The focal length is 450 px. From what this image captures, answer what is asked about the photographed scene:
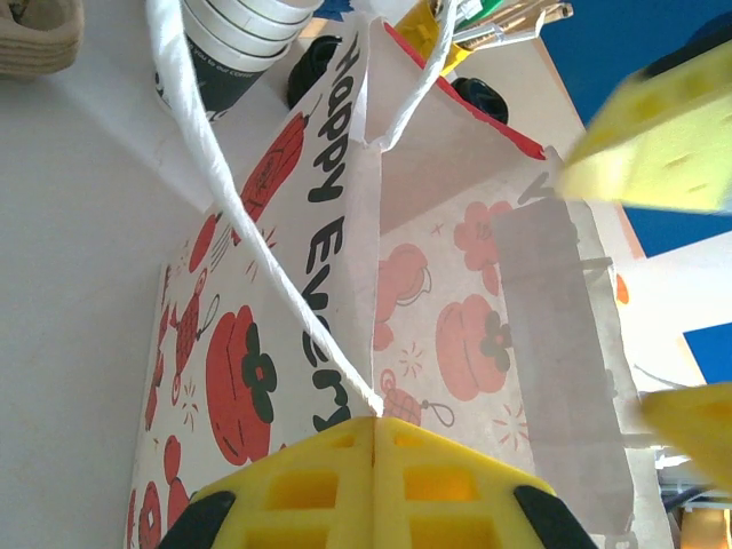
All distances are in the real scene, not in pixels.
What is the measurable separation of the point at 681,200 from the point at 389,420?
13.1 cm

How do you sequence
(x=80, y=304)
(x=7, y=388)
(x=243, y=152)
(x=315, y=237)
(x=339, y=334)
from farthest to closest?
(x=243, y=152) > (x=80, y=304) > (x=7, y=388) > (x=315, y=237) > (x=339, y=334)

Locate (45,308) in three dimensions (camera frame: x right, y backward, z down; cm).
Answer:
(-20.5, -28.4, 2.2)

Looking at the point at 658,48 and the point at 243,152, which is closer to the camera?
the point at 243,152

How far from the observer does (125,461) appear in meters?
0.28

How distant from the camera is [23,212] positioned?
294mm

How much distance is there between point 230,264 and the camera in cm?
18.5

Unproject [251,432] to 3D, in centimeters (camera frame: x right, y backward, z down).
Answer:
(-3.5, -13.5, 4.8)

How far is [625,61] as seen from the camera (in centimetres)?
64.4

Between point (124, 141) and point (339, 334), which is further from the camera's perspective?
point (124, 141)

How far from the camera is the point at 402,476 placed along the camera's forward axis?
6.8cm

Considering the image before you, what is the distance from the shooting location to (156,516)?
216mm

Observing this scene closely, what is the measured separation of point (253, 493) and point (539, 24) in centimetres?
58.5

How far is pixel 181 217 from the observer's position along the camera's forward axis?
36.3 cm

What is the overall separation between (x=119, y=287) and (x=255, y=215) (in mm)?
203

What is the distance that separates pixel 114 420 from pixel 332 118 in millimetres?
256

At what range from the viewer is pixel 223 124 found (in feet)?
1.38
